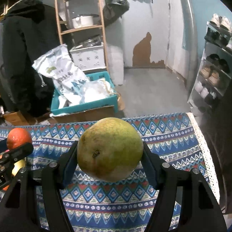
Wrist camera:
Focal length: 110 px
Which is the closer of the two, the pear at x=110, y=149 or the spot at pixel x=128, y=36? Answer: the pear at x=110, y=149
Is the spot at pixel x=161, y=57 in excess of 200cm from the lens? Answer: no
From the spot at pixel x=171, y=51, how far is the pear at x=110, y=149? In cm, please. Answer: They're about 181.3cm apart.
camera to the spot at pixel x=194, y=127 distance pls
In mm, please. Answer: 340mm.
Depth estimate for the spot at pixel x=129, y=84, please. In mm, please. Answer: It's roughly 1251mm from the lens.
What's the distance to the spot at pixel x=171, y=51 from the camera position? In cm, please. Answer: The spot at pixel x=171, y=51 sits about 132.1cm away.
